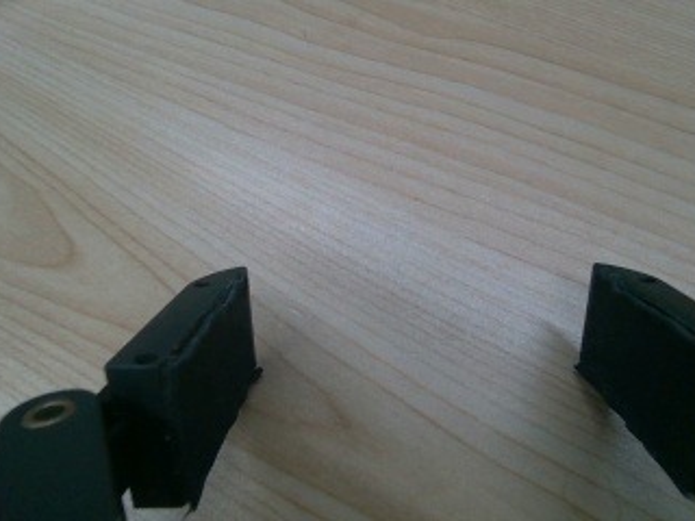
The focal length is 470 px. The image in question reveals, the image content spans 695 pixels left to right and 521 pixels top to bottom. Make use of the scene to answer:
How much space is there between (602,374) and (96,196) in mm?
130

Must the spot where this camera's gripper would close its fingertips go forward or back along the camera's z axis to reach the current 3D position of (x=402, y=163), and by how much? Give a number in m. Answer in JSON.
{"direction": "forward", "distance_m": 0.021}

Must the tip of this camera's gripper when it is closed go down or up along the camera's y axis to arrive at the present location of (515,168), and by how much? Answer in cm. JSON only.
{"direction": "up", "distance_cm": 3.2}

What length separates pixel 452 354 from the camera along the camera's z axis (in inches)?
4.10

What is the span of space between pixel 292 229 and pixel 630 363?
8.2 cm

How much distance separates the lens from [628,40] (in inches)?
6.09

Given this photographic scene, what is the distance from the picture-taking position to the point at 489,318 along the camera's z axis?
0.355ft

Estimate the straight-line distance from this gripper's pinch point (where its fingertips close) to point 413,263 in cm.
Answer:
0.8

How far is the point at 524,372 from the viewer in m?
0.101

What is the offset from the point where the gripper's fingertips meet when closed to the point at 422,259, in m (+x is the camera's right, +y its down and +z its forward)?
(0.002, -0.007, 0.006)

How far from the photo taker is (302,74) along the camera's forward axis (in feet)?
0.502

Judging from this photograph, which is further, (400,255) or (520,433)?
(400,255)

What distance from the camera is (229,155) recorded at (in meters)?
0.137

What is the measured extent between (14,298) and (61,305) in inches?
0.48

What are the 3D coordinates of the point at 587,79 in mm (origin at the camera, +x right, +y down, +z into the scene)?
(77, -59, 147)

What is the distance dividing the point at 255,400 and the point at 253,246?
39mm

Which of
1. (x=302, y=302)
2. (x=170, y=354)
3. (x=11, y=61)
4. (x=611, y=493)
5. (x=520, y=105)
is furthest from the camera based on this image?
(x=11, y=61)

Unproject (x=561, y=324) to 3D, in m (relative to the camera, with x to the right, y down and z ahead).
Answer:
(0.050, 0.015, 0.106)

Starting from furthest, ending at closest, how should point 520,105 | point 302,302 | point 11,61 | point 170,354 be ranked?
1. point 11,61
2. point 520,105
3. point 302,302
4. point 170,354

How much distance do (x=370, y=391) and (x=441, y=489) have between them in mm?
24

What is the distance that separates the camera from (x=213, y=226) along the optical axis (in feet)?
0.410

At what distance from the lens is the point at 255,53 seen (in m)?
0.159

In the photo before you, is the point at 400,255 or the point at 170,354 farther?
the point at 400,255

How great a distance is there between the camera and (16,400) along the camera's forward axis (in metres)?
0.105

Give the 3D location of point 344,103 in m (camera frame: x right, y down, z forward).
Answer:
(-0.001, -0.049, 0.146)

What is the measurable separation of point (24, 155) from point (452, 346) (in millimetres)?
131
